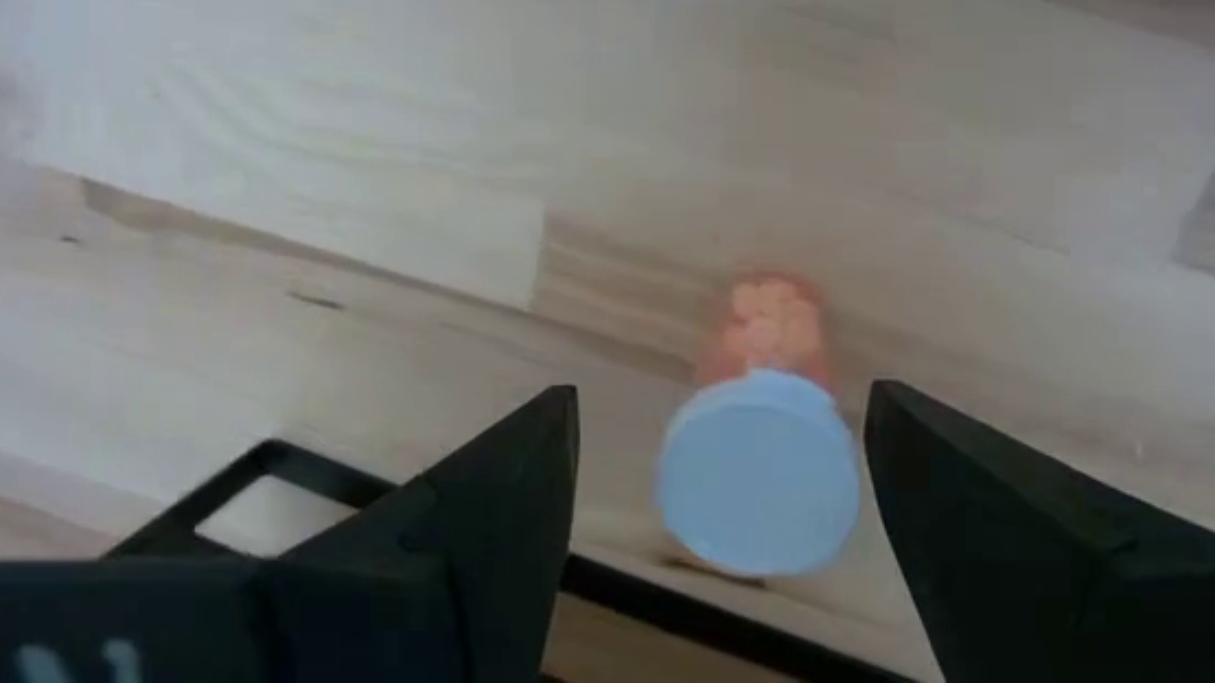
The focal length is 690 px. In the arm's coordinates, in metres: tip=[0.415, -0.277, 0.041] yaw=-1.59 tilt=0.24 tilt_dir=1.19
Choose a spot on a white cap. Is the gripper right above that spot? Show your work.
White cap: at (758, 469)
Where the gripper would land: (713, 410)
Error right in the image ≈ 0.008 m
Error up in the image ≈ -0.002 m
Image right, in the arm's axes = (cos(yaw), sin(yaw)) = (cos(-1.59), sin(-1.59)) = (-0.019, -1.000)
Image up, in the arm's axes = (-sin(yaw), cos(yaw)) = (1.000, -0.019)
Move = error right * image right + error up * image up = 0.008 * (-0.019, -1.000) + (-0.002) * (1.000, -0.019) = (-0.002, -0.008) m
Target = tip + move = (0.415, -0.277) + (-0.002, -0.008) = (0.413, -0.285) m
Distance to move = sqrt((-0.002)^2 + (-0.008)^2) = 0.008 m
Lined up (within 0.02 m)? 0.008 < 0.02, so yes
